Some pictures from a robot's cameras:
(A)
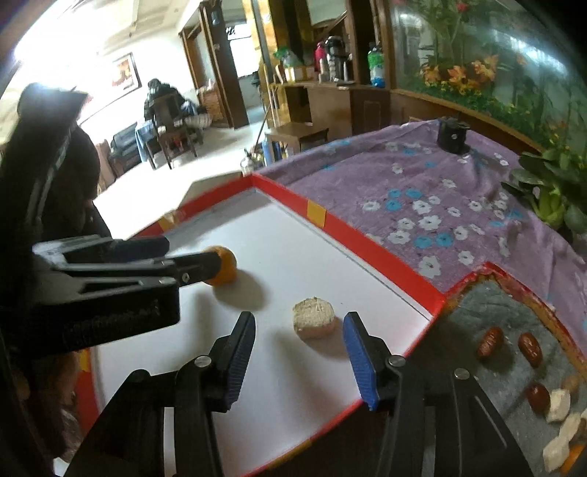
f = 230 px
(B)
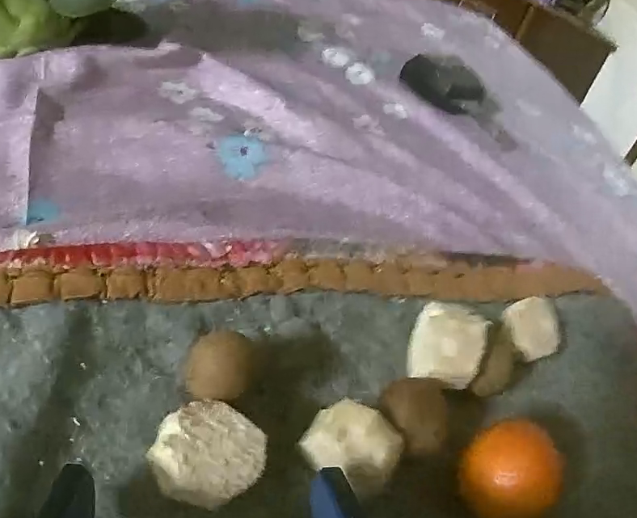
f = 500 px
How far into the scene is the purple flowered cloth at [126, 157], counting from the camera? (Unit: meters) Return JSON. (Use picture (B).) {"value_m": 0.21}
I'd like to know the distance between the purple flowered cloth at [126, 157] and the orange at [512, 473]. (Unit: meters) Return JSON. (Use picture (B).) {"value_m": 0.19}
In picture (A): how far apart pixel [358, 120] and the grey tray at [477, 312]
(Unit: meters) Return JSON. {"value_m": 1.44}
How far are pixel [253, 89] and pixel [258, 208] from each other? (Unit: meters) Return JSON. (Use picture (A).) {"value_m": 4.40}
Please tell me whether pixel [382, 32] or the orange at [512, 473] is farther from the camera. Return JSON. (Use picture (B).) {"value": "pixel [382, 32]"}
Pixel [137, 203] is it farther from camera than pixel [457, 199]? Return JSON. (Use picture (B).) {"value": false}
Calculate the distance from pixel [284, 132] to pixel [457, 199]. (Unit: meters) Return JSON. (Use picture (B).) {"value_m": 0.09}
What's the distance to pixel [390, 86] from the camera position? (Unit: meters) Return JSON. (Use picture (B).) {"value_m": 0.33}
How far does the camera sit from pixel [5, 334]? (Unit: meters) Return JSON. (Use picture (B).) {"value_m": 0.13}
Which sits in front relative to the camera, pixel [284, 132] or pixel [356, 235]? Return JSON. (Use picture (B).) {"value": "pixel [356, 235]"}
